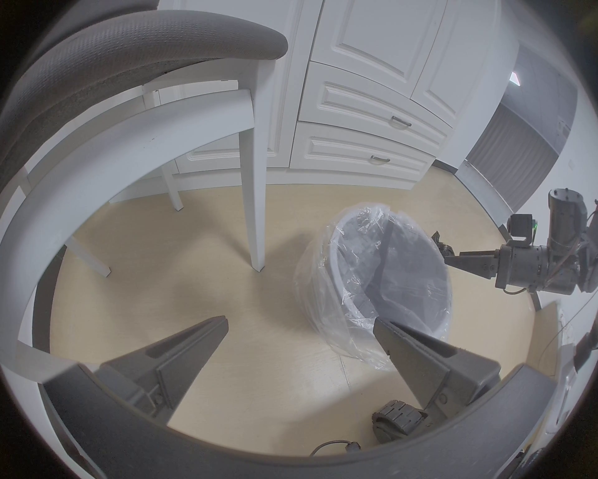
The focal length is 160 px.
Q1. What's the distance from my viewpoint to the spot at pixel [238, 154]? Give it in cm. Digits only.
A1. 48.8

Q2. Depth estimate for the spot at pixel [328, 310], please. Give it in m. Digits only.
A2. 0.173

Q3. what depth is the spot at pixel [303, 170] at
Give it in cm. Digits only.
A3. 61.3

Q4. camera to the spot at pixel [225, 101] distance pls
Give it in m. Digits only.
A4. 0.094

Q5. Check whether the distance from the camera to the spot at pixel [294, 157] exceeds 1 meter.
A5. No.

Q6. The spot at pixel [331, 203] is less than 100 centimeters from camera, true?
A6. Yes.

